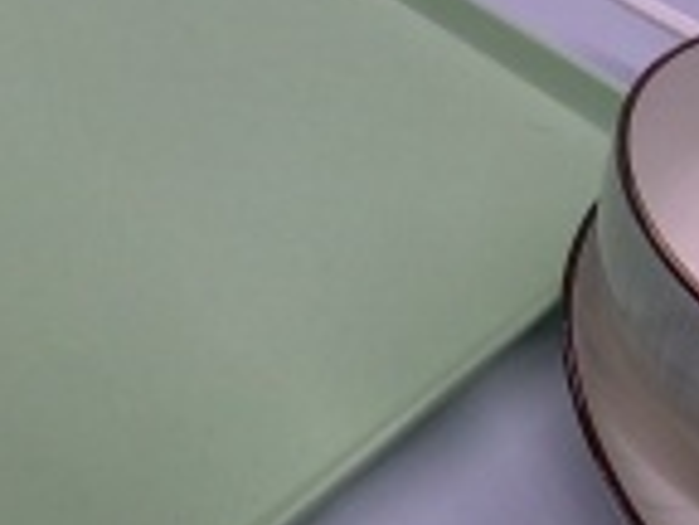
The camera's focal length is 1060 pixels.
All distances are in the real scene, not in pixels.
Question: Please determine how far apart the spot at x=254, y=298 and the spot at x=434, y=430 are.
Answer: 0.053 m

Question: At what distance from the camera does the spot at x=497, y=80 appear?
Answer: 0.326 m

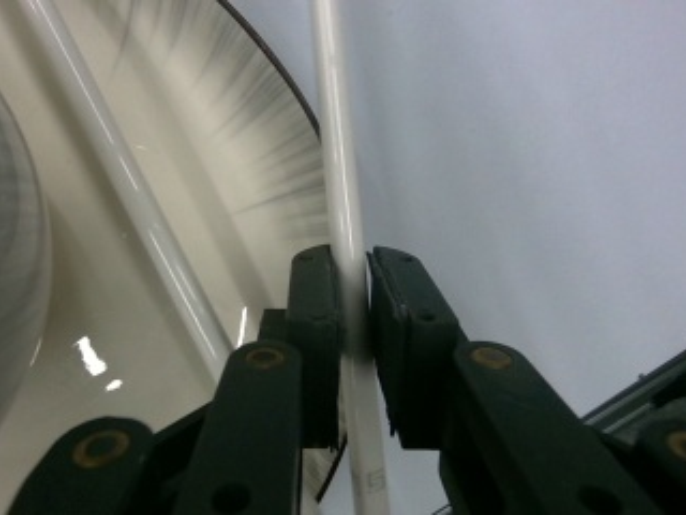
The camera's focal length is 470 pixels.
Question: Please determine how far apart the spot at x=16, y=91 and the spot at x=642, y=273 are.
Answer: 0.185 m

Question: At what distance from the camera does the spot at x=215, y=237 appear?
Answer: 0.117 m

